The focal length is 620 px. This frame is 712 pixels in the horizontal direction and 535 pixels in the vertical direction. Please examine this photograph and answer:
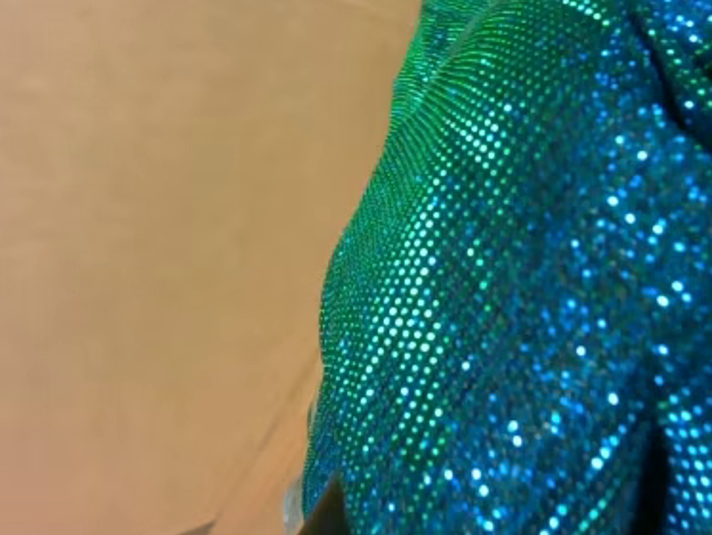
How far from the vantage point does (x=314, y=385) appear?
24.00 inches

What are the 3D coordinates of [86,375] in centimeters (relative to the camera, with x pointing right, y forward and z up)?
(-19.8, 49.2, -8.0)

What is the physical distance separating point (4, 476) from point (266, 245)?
0.288m

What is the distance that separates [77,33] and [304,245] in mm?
228

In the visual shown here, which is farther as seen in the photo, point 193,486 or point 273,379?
point 193,486

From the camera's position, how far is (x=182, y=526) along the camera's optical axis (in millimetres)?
767

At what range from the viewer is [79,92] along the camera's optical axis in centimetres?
33.2

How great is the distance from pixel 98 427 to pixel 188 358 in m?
0.095

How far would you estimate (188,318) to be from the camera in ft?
1.626

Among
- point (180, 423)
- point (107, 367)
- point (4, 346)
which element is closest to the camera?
point (4, 346)

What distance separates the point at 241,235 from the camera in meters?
0.457

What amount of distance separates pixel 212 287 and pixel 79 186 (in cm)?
13.7

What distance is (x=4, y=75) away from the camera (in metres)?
0.311

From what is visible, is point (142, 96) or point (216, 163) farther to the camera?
point (216, 163)

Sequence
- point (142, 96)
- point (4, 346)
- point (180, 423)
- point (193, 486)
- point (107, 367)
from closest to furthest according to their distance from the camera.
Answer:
point (142, 96)
point (4, 346)
point (107, 367)
point (180, 423)
point (193, 486)

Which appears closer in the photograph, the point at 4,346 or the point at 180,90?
the point at 180,90

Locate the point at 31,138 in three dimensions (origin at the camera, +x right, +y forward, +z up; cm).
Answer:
(-16.6, 33.9, 6.7)

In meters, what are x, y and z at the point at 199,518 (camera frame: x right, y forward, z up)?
(-0.182, 0.772, -0.297)

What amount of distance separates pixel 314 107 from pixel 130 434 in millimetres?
348

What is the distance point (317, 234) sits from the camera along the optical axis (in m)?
0.492

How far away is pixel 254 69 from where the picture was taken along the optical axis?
364mm

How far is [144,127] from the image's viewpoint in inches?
14.19

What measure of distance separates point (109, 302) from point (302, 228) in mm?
142
